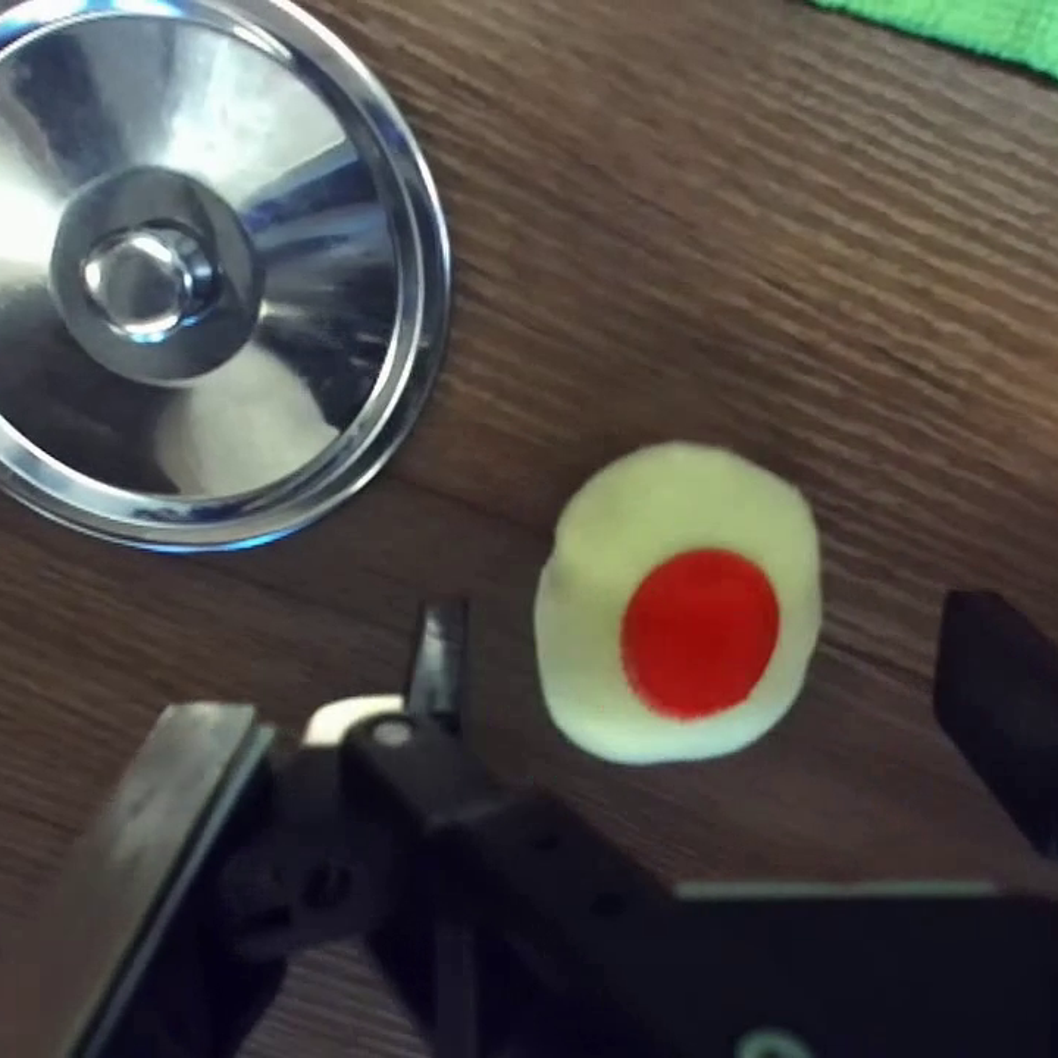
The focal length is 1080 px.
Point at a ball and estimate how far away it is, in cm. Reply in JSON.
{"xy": [676, 603], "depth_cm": 17.7}
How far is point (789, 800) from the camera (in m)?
0.22
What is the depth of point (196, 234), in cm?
18.1
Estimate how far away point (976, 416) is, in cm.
18.8
